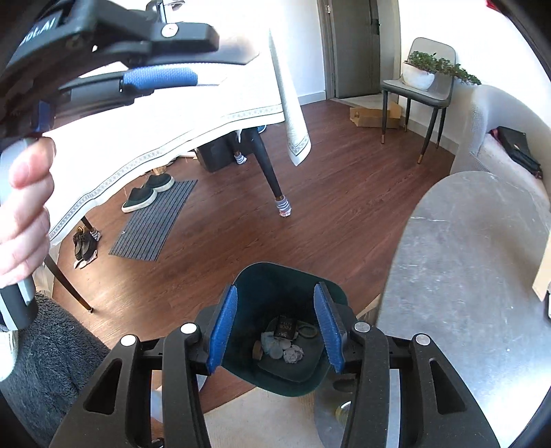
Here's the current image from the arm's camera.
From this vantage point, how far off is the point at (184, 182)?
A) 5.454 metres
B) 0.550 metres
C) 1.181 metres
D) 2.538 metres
C
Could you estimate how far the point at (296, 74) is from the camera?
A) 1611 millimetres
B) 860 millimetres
A
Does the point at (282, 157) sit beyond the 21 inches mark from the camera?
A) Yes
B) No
A
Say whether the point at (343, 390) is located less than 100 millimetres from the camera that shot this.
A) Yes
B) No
B
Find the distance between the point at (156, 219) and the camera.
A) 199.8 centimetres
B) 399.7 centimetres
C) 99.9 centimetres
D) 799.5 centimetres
C
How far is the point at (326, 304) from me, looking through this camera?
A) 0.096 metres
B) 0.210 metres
A
